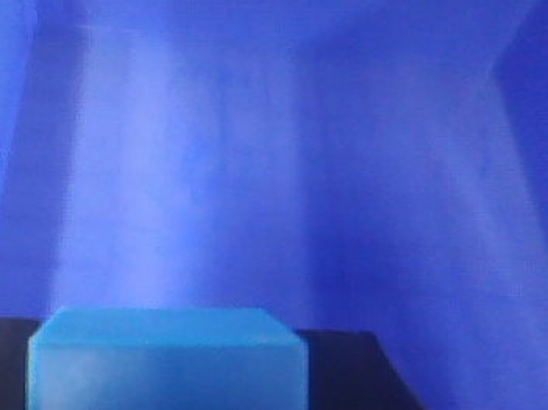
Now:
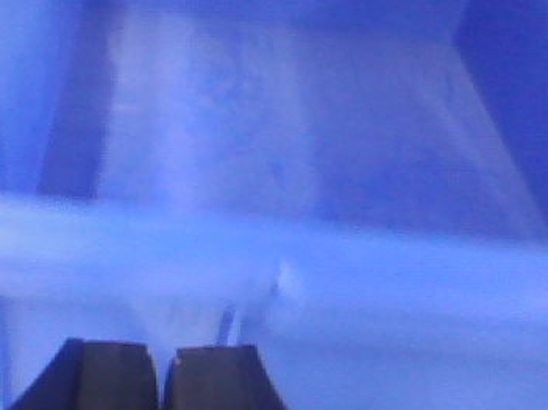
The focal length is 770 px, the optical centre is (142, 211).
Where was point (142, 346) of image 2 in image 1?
on the gripper
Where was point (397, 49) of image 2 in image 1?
[425, 86]
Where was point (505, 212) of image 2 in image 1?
[540, 372]
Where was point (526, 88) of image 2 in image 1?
out of view
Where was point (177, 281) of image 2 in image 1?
out of view
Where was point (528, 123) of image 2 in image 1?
out of view
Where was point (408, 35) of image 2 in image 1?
[440, 63]
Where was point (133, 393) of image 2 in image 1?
on the gripper
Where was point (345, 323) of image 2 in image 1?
out of view
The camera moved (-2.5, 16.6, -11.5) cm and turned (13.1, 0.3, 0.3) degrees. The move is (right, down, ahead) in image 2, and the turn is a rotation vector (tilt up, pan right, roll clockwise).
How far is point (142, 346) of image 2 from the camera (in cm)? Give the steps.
Same point in image 1: it moves with the camera, so can't triangulate
Estimated depth ≈ 11.7 cm
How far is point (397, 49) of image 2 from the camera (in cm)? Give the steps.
Same point in image 1: (425, 86)
Lens distortion: small
With the camera's turn undone = (425, 86) rotated by (-13.1, -0.3, -0.3) degrees = (417, 262)
Disparity in y = 262 − 49 = 213 px
Pixels from centre = 262 − 211 = 51 px
Depth = (focal length × move down − pixels from centre × move ahead) ÷ disparity = (770 × 16.6 − 51 × (-11.5)) ÷ 213 = (12782 − (-586.5)) ÷ 213 = 13368.5 ÷ 213 = 62.8 cm
